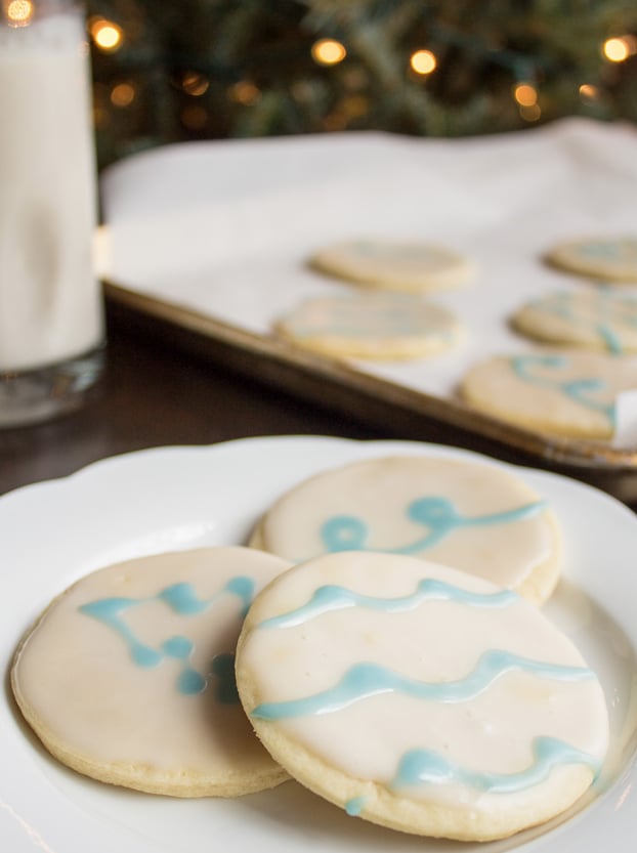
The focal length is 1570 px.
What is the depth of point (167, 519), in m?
0.386
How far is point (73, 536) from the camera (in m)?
0.373
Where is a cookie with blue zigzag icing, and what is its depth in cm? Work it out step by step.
Position in the image: (420, 696)
Edge pixels: (245, 629), (601, 764)
Size in the image = √((601 - 245)² + (764 - 629)²) = 381 px
Physical size ≈ 7.4 cm
Depth = focal length × physical size / size in the image = 1570 × 7.4 / 381 = 30.5 cm
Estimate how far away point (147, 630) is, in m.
0.335
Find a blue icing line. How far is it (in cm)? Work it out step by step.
Position in the image: (419, 689)
Edge pixels: (253, 711), (591, 671)
Size in the image = √((591 - 253)² + (711 - 671)²) = 340 px
Physical size ≈ 6.6 cm
Depth = focal length × physical size / size in the image = 1570 × 6.6 / 340 = 30.5 cm
